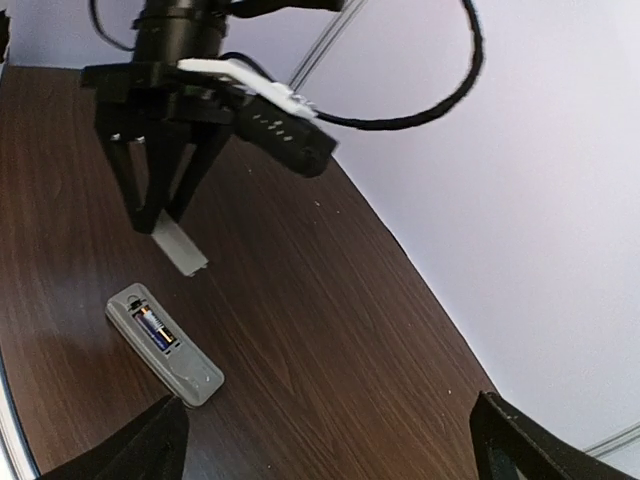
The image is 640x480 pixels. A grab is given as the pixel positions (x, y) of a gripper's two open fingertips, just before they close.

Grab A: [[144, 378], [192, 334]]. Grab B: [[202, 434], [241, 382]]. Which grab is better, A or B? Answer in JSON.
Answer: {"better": "A", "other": "misses"}

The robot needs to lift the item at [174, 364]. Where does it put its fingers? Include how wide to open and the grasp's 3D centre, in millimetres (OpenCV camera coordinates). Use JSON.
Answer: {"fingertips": [[135, 367], [185, 328]], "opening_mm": 71, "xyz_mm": [-157, 105, 289]}

